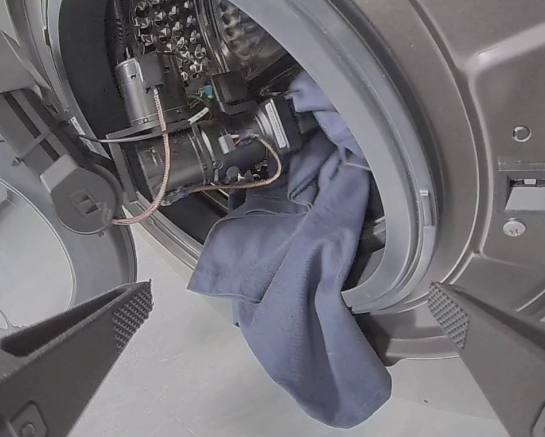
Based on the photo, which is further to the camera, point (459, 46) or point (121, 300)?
point (121, 300)

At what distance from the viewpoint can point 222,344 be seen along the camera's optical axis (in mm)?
677

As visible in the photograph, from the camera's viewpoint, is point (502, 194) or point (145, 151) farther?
point (145, 151)

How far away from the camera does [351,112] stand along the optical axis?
0.10 meters

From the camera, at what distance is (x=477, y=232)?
0.11 meters

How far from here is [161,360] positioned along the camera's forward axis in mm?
712

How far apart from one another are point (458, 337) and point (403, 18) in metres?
0.10

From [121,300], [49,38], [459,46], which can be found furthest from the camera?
[49,38]

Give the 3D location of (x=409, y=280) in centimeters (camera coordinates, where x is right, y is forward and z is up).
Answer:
(7.5, 16.2, -3.7)

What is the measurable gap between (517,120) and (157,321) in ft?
2.94

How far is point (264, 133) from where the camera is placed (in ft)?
0.77

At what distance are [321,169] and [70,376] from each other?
22.5cm

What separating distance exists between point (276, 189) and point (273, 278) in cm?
8.2

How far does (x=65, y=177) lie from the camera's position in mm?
200

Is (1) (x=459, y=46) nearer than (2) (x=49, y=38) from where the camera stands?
Yes

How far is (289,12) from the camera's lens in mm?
77

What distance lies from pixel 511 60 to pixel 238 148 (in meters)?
0.20

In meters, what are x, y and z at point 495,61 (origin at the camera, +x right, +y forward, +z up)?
(0.061, 0.060, 0.038)

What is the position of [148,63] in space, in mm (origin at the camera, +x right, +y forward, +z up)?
(-93, 188, 108)

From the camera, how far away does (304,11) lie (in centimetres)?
7.5

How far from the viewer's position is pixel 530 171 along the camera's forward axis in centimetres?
7.8

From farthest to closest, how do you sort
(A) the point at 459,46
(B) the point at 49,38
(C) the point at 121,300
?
(B) the point at 49,38, (C) the point at 121,300, (A) the point at 459,46

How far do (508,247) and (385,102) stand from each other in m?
0.08
